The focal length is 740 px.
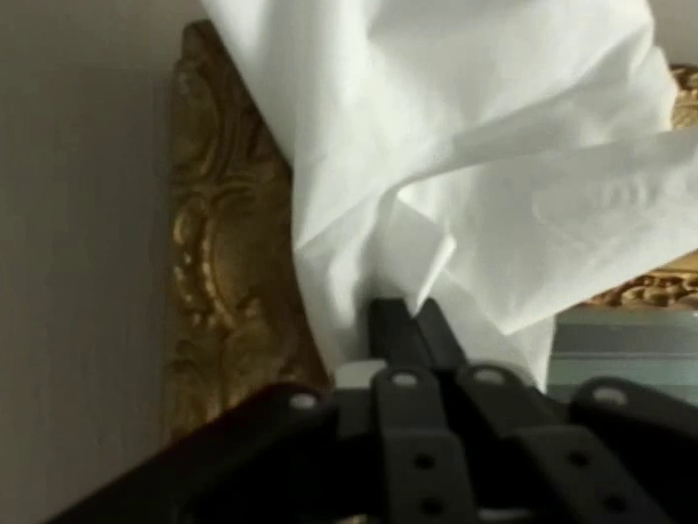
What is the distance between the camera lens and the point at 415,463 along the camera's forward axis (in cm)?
9.9

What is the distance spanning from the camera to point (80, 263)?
0.634 feet

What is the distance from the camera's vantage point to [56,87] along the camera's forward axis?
0.192 meters

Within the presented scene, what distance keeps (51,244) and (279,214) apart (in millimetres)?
71

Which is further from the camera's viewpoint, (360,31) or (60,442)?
(60,442)

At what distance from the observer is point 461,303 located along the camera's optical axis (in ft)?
0.542

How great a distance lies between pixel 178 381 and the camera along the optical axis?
15.5 centimetres

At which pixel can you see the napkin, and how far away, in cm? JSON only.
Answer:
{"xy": [453, 117], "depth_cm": 16.7}

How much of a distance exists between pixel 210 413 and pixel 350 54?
0.265 feet

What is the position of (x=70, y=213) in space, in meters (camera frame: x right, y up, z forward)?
(-0.075, 0.013, 0.192)

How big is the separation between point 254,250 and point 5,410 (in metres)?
0.087

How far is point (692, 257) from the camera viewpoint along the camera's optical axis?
22.6cm

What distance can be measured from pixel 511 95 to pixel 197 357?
0.293 feet

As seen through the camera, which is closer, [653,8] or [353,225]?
[353,225]

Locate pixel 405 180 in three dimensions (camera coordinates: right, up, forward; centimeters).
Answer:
(1.2, 1.8, 16.4)

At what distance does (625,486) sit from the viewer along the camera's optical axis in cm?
9.7

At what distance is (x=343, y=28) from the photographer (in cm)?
15.3

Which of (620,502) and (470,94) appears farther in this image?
(470,94)
